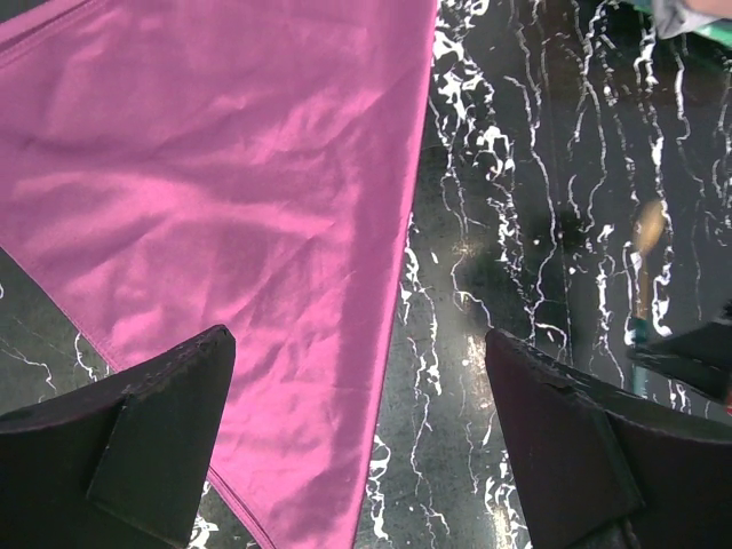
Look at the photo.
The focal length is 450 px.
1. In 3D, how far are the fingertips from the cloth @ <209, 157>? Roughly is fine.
22cm
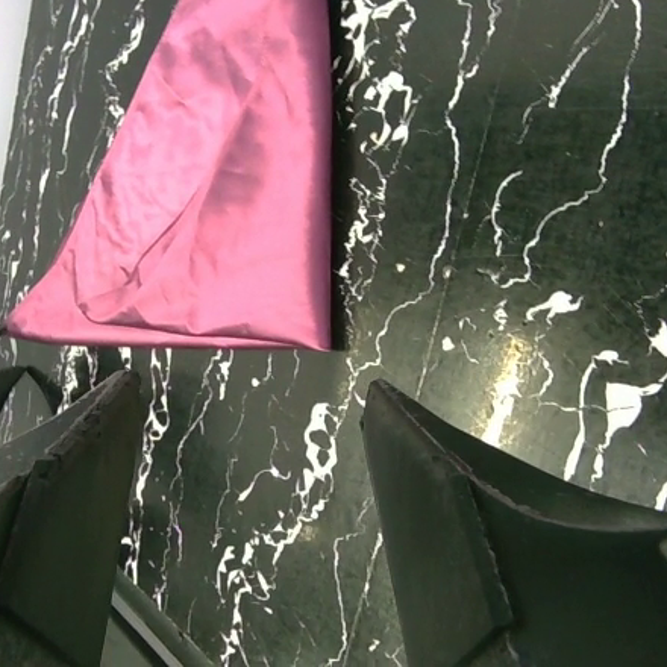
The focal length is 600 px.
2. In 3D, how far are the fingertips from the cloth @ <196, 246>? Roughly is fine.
28cm
